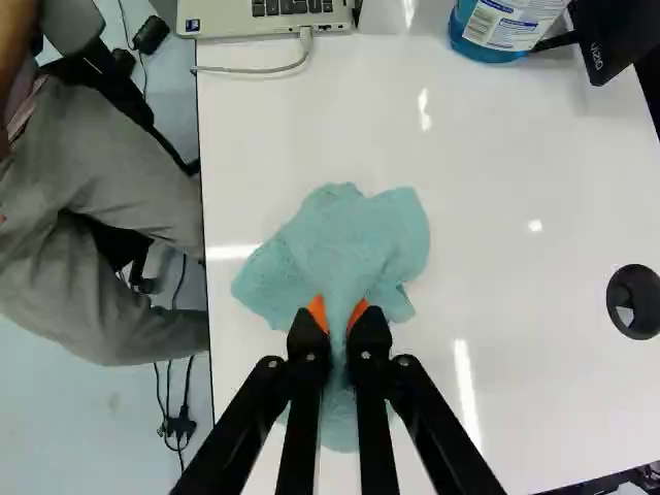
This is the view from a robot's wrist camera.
Operator: Estimate depth: the point at 519,421. Report lengths in metres. Use a full sentence.
Robot: Looking through the camera, the point at 519,421 is about 0.257 m away.
Operator: If you stretched a string from the point at 72,103 straight to the point at 230,158, how long would it be in metres? Use a full sentence.
Robot: The direct distance between the point at 72,103 and the point at 230,158 works out to 0.456 m.
Operator: How far away from the viewer does the point at 198,394 sit in metres? Use a full sentence.
Robot: The distance between the lens and the point at 198,394 is 0.973 m.
Operator: How far is the point at 230,158 from me, looking through this camera in metres? Use a full sentence.
Robot: Relative to the camera, the point at 230,158 sits at a depth of 0.288 m.
Operator: Please determine whether the point at 72,103 is closer to the camera than the point at 216,463. Return a boolean.
Robot: False
Operator: Need depth of the point at 108,156 from the camera. Report lengths in metres. Use a full sentence.
Robot: The scene depth at the point at 108,156 is 0.450 m.
